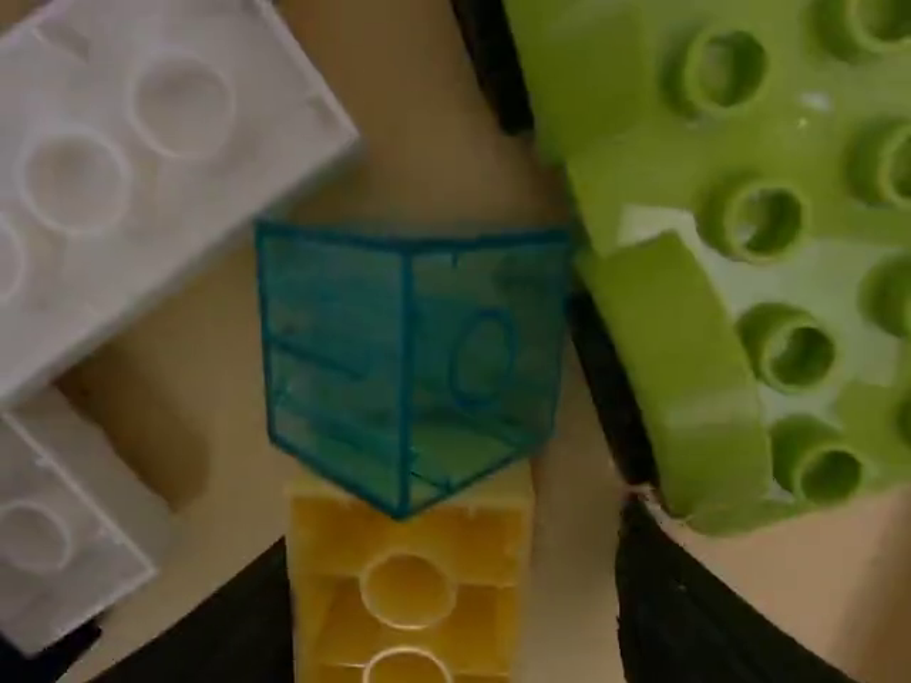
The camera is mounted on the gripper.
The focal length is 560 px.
Depth reading at the yellow brick seen at (410, 596)? Roughly is fine. Reply in plain English. Seen from the camera, the yellow brick seen at (410, 596) lies at a depth of 7 centimeters.
